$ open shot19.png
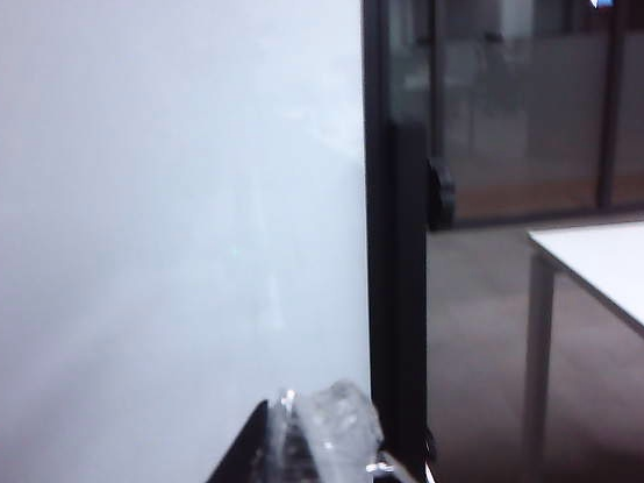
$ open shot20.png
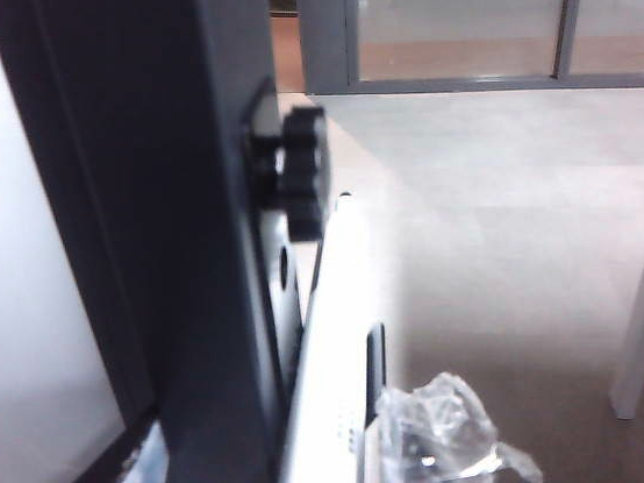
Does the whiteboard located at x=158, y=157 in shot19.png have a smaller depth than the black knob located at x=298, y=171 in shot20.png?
no
